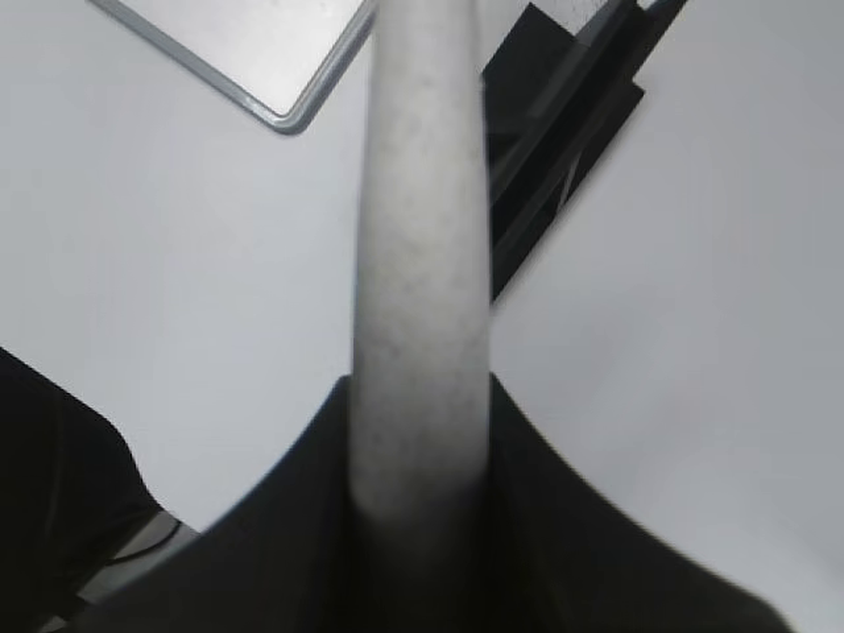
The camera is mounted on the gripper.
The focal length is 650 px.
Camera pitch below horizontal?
81 deg.
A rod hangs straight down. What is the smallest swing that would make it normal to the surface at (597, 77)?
9 deg.
